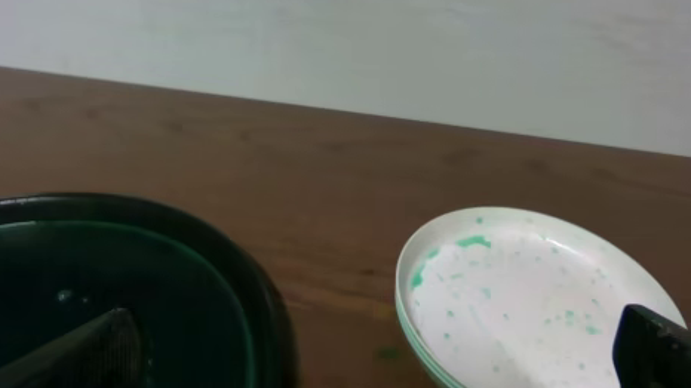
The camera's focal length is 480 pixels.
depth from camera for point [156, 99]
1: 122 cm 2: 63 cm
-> 2: 63 cm
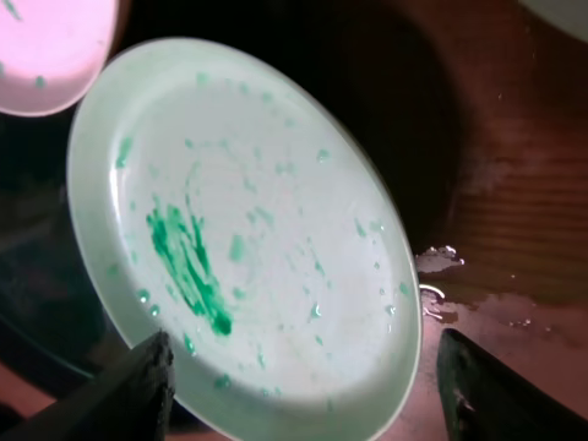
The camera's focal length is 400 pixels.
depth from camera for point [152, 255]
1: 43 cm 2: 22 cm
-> 2: 22 cm
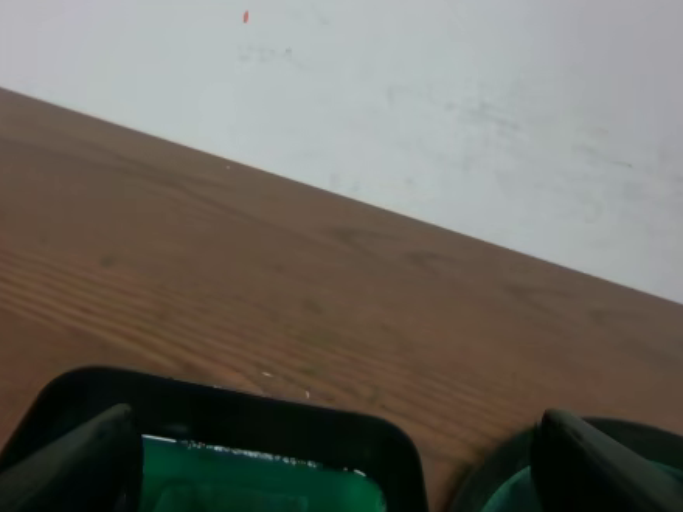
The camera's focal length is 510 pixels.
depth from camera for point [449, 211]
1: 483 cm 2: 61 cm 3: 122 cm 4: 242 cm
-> 2: 61 cm
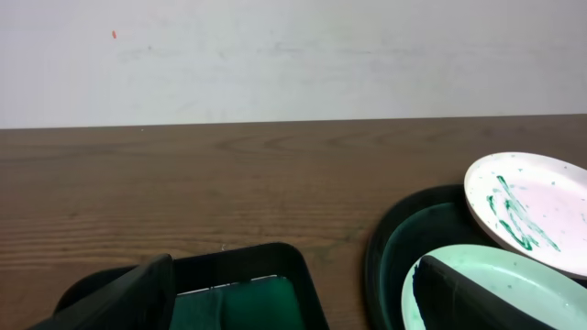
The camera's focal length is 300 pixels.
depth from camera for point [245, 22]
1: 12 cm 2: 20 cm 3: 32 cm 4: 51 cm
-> 4: 51 cm
